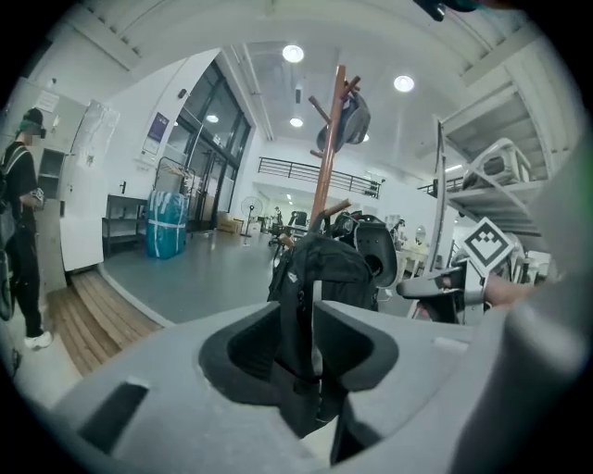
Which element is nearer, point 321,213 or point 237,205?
point 321,213

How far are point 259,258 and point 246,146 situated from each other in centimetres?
454.1

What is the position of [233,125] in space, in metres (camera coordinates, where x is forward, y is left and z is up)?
(3.809, 2.108, 3.696)

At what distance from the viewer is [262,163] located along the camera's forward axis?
5905mm

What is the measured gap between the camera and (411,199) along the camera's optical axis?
4.131 m

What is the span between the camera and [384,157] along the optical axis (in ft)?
17.187

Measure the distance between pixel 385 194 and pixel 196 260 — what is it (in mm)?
6429

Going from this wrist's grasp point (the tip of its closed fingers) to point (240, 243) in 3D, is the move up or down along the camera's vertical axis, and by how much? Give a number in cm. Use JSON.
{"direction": "down", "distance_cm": 20.0}

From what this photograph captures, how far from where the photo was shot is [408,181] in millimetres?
5268

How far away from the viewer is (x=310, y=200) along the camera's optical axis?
6.098m

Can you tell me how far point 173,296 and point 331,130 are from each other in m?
1.580

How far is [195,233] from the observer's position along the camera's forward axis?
10.911 ft

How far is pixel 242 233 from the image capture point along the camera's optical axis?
4.800m

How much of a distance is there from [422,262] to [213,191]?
21.622 ft

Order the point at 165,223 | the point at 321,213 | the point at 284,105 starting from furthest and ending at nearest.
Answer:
the point at 284,105, the point at 165,223, the point at 321,213

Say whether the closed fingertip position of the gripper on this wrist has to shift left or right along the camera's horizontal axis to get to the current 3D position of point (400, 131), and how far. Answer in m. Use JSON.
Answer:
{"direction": "right", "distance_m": 3.714}

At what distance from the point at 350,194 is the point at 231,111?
18.199 feet

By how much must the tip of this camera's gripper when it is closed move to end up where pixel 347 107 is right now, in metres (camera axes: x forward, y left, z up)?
(0.224, -0.153, 0.449)

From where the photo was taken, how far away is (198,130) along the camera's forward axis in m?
2.429

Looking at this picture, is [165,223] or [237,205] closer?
[165,223]

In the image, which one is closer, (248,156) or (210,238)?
(210,238)

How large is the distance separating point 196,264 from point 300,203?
514.2 cm

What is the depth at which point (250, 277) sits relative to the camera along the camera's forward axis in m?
1.833

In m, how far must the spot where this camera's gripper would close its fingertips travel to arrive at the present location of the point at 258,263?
2.480

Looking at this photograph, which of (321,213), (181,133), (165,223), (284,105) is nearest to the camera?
(321,213)

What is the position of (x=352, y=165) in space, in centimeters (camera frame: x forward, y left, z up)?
(560.8, -249.9, 307.0)

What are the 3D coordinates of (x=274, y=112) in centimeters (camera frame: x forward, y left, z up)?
(424.9, 80.7, 458.5)
